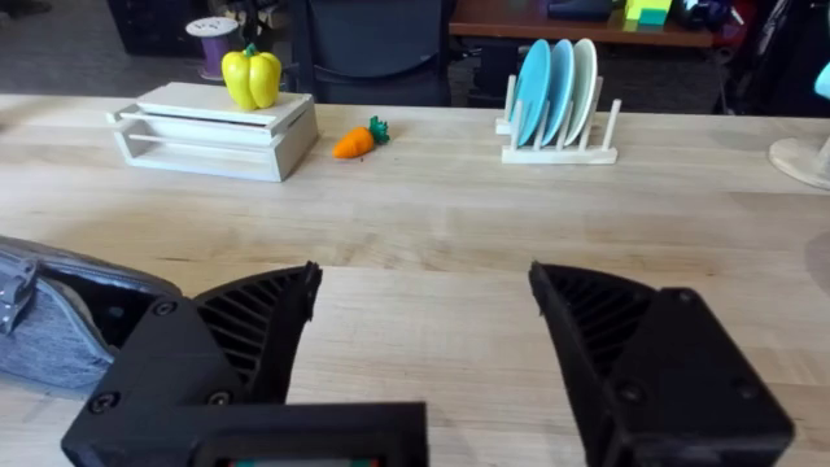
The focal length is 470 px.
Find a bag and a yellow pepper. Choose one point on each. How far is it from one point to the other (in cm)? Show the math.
Bag: pixel (75, 300), depth: about 28.6 cm
Yellow pepper: pixel (252, 69), depth: about 48.5 cm
Difference in the image plane: about 20.9 cm
Depth difference = 48.5 - 28.6 = 19.9 cm
Straight-line distance = sqrt(difference in the image plane^2 + depth difference^2) = sqrt(20.9^2 + 19.9^2) = 28.9 cm
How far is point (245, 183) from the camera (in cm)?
50.3
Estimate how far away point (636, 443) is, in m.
0.10
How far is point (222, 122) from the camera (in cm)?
51.7
